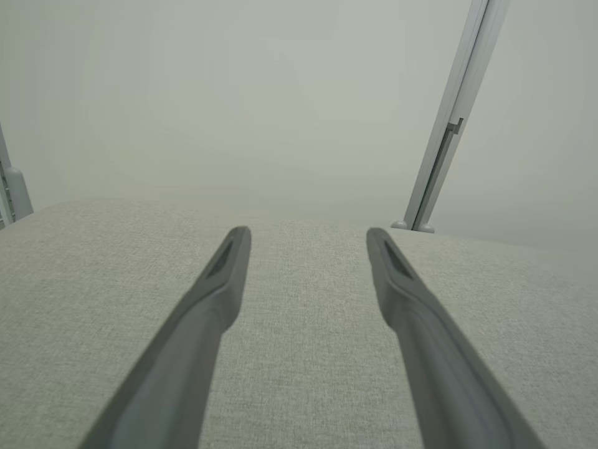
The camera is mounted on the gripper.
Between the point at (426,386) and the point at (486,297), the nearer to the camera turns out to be the point at (426,386).
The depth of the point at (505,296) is 12.5 inches.
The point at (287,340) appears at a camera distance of 9.6 inches.
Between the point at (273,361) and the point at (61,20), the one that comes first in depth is the point at (273,361).
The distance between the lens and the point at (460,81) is 23.6 inches.
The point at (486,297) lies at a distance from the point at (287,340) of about 8.7 inches.
